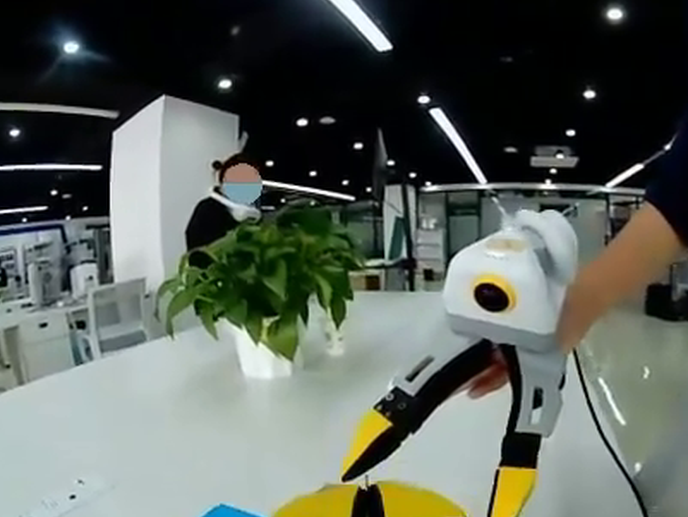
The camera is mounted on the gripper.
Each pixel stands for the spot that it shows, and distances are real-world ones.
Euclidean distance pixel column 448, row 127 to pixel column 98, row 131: 443 centimetres
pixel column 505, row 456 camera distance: 16 centimetres
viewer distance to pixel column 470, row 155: 530 centimetres
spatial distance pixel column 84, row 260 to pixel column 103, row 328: 379 centimetres
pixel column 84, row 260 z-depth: 484 centimetres
